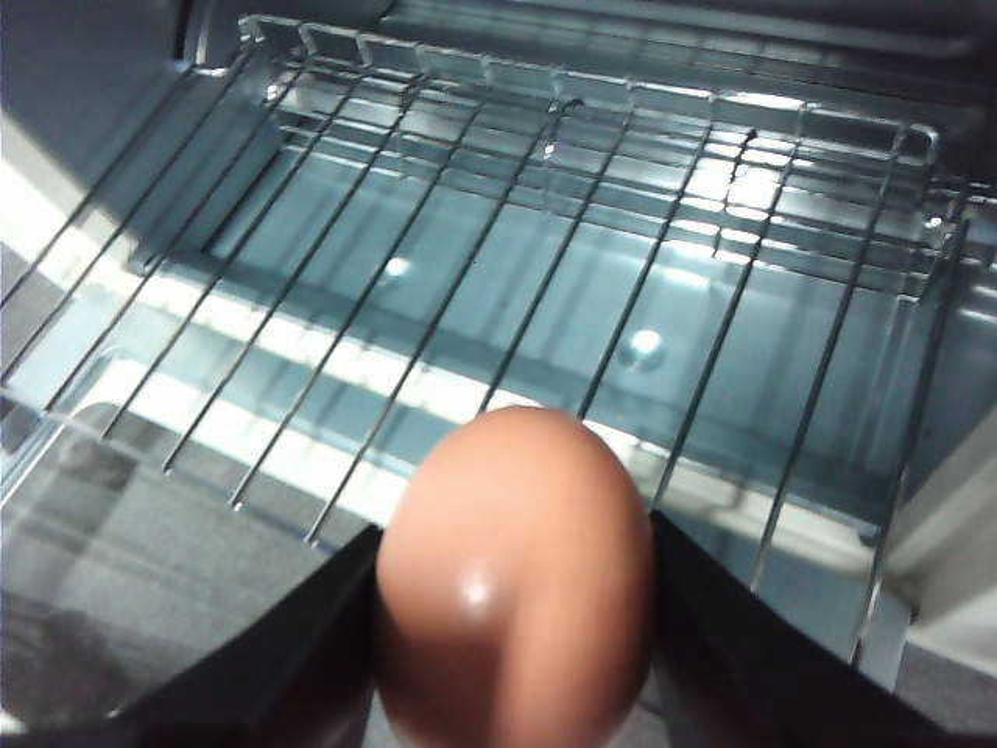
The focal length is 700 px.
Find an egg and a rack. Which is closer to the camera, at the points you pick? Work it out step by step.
Egg: pixel (514, 569), depth ≈ 8.6 cm
Rack: pixel (514, 265), depth ≈ 26.3 cm
Comparison: 8.6 < 26.3
Answer: egg
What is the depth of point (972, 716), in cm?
18.7
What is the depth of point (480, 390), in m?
0.211
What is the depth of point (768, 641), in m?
0.080
